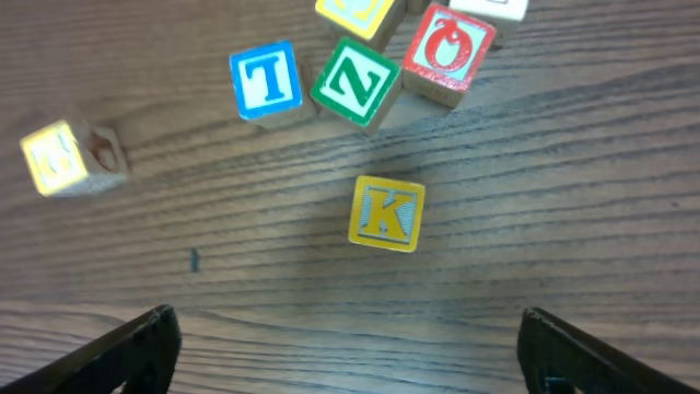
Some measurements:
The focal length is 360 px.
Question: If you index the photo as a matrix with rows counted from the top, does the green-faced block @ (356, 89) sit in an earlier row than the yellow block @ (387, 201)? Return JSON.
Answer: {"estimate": "yes"}

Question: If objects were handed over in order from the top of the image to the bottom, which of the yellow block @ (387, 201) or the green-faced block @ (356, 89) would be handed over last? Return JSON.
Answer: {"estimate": "the yellow block"}

